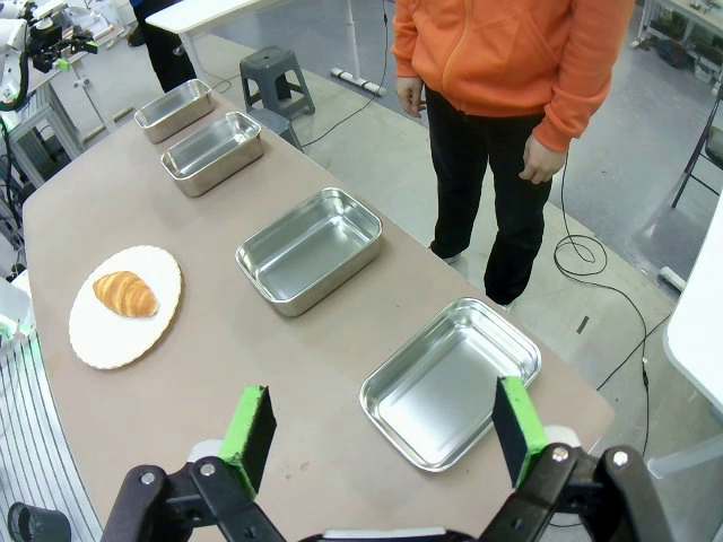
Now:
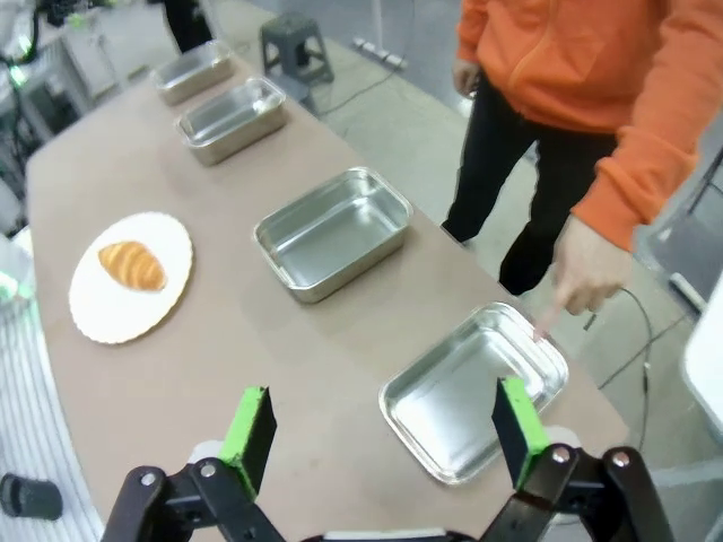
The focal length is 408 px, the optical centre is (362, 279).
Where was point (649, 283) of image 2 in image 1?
[639, 281]
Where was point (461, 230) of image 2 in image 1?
[449, 248]
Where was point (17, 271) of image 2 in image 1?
[17, 311]
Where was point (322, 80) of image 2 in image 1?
[303, 113]
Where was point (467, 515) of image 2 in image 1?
[456, 506]
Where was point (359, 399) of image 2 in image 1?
[344, 402]
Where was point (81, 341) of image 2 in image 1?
[81, 369]
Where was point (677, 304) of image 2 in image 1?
[668, 297]
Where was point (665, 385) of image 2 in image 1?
[665, 378]
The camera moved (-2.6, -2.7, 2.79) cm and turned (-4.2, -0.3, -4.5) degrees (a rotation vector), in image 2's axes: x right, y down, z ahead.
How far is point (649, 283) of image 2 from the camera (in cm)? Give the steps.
Match in image 1: (639, 281)
Lens distortion: too large to triangulate
Depth: about 139.6 cm
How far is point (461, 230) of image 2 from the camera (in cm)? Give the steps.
Match in image 1: (449, 248)
Lens distortion: small
With the camera's turn undone = (449, 248) rotated by (4.2, 0.3, 4.5) degrees = (455, 225)
Shift in x = 455 - 461 = -6 px, too small to triangulate
Depth: about 137.8 cm
